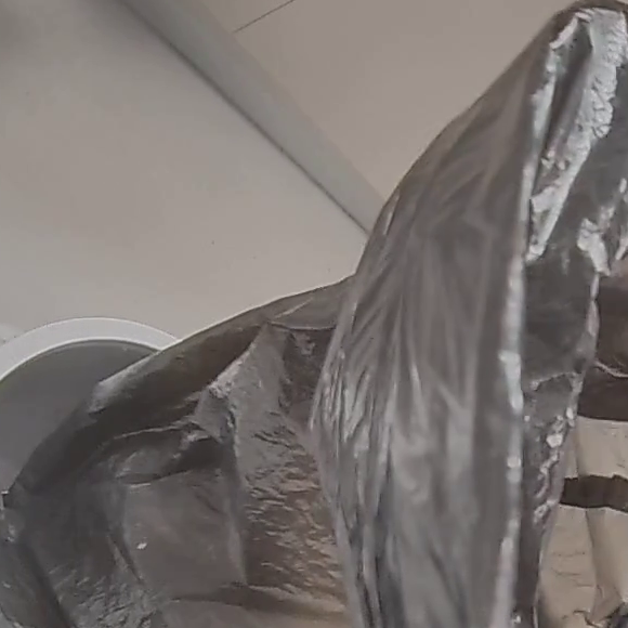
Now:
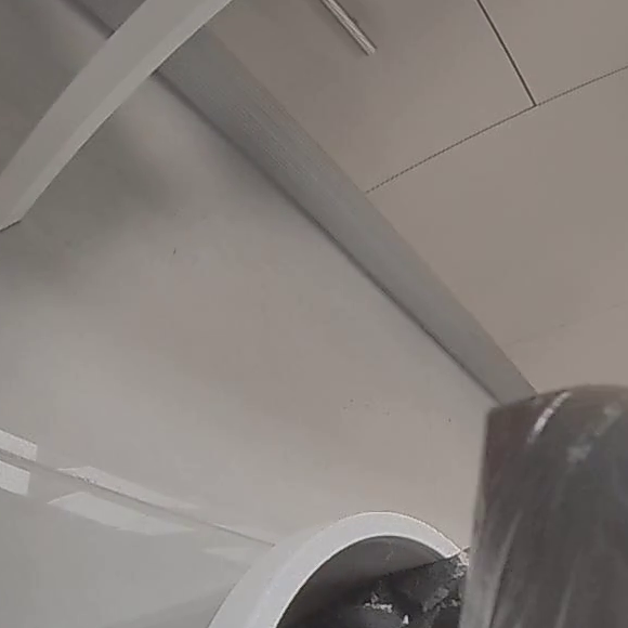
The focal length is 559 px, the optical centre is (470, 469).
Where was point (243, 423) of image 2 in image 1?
[88, 260]
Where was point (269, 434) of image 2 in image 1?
[115, 272]
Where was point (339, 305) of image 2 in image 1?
[209, 147]
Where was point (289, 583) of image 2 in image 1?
out of view
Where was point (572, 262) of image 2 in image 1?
[451, 113]
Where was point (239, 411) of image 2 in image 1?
[85, 249]
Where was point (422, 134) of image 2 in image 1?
out of view
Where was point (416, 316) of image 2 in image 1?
[299, 162]
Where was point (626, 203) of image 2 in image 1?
[505, 55]
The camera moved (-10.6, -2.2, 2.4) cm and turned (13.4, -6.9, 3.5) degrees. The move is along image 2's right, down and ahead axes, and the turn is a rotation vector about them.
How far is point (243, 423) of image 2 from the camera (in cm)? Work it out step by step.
Match in image 1: (88, 260)
Lens distortion: too large to triangulate
Estimated depth ≈ 51.9 cm
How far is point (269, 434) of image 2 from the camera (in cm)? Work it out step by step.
Match in image 1: (115, 272)
Lens distortion: too large to triangulate
Estimated depth ≈ 54.7 cm
